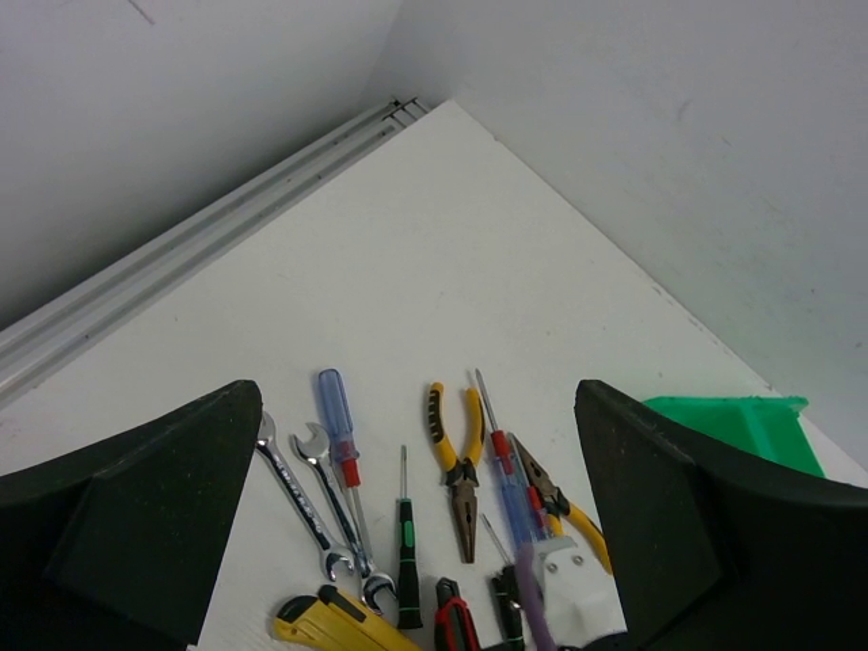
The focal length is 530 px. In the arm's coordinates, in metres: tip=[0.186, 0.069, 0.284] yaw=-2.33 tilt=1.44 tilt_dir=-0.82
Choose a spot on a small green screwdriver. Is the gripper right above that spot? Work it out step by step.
Small green screwdriver: at (408, 579)
Where the gripper would land: (253, 549)
Gap right in the picture: about 0.119 m
Gap up in the picture: about -0.015 m
Picture right, in the arm's axes = (cos(yaw), sin(yaw)) = (cos(-2.33), sin(-2.33)) = (-0.688, -0.725)
Picture up, in the arm's axes = (-sin(yaw), cos(yaw)) = (0.725, -0.688)
Move = gap right * picture right + gap up * picture up = 0.119 * (-0.688, -0.725) + (-0.015) * (0.725, -0.688) = (-0.093, -0.076) m
New position = tip + move = (0.186, 0.069) + (-0.093, -0.076) = (0.093, -0.007) m
Length of the move = sqrt((-0.093)^2 + (-0.076)^2) = 0.120 m
Lined up (within 0.02 m)? 0.120 >= 0.02, so no
